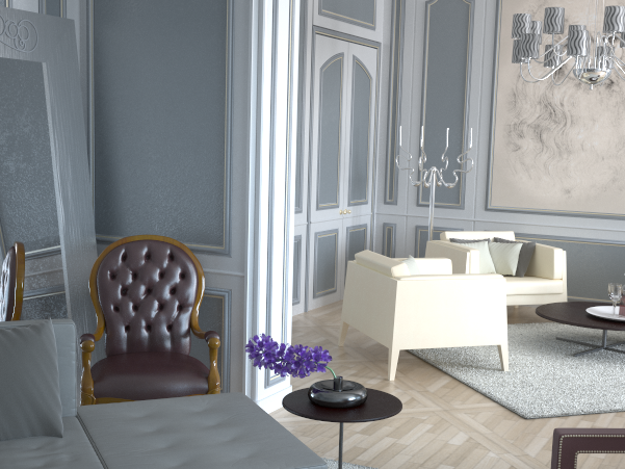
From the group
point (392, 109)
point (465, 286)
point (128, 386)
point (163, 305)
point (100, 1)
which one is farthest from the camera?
point (392, 109)

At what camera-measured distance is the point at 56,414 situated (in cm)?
279

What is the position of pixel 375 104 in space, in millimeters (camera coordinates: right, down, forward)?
(527, -1075, 7669)

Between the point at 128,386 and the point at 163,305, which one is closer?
the point at 128,386

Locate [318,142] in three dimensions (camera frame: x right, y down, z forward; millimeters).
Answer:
(48, -670, 6799)

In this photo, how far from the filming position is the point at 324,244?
23.1 ft

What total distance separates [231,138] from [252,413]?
1.49m

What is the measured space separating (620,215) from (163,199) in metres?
3.95

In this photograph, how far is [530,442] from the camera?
396cm

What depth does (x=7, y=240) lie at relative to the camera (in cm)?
396

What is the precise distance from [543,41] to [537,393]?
3.35m

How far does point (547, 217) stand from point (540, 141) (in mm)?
593

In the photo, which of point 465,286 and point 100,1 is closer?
point 100,1

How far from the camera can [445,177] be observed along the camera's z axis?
7512mm

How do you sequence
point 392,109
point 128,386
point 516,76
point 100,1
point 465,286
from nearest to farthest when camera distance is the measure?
point 128,386, point 100,1, point 465,286, point 516,76, point 392,109

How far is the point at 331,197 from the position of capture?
706 cm

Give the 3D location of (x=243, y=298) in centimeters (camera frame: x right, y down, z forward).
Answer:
(-31, 29, 419)

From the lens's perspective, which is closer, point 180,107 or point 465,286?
point 180,107

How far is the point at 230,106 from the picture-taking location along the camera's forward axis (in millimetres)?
4130

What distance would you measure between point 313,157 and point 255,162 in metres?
2.66

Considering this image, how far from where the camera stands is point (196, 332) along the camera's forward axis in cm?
409

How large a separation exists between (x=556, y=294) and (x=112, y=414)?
13.8 feet

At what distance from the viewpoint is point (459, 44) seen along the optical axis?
7.37 meters
